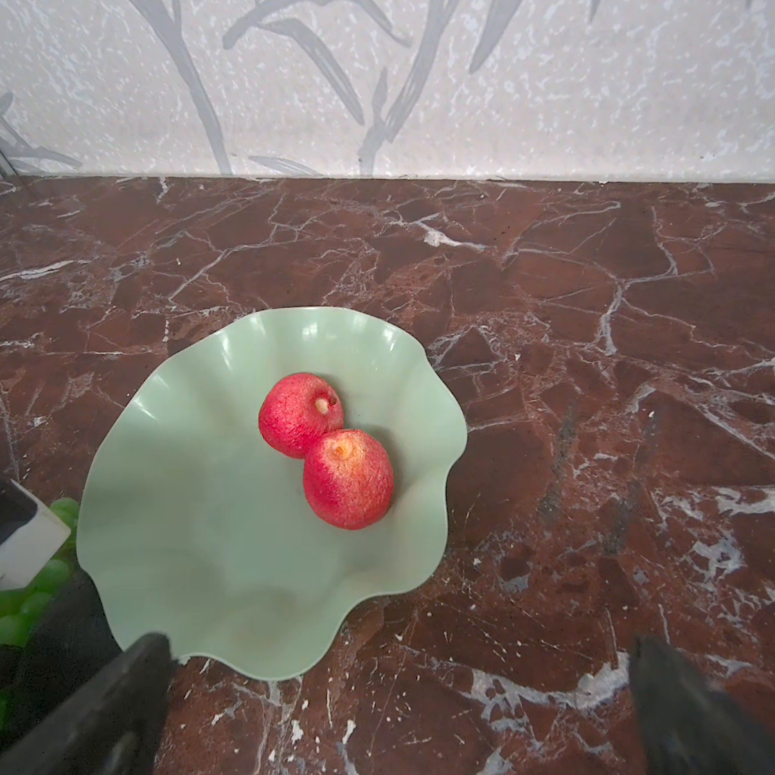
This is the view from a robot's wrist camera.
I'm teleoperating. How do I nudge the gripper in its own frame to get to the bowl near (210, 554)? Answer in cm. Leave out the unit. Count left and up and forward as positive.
[11.6, -14.0, 16.6]

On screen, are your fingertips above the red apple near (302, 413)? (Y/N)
N

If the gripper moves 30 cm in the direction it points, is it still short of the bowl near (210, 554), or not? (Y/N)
N

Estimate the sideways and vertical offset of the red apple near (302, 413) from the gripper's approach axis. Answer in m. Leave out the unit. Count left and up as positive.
[0.056, -0.063]

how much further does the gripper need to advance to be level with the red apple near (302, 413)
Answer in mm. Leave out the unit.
205

